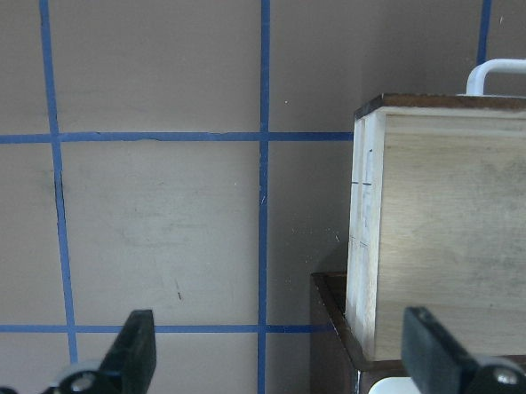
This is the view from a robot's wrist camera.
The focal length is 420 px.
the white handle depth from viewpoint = 0.323 metres
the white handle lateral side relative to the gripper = right
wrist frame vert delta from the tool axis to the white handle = up 0.116 metres
